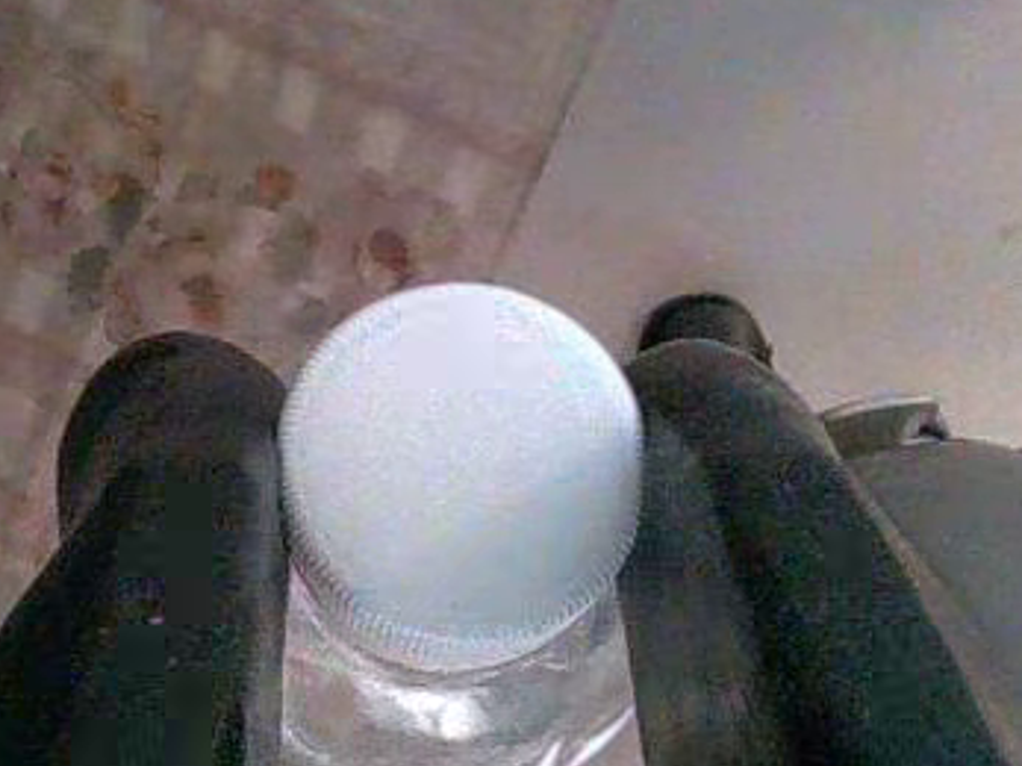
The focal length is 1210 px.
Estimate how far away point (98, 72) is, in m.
0.693
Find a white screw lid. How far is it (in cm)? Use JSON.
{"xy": [460, 428], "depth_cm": 8.9}
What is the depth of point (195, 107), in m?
0.686
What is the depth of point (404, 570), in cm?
8.6
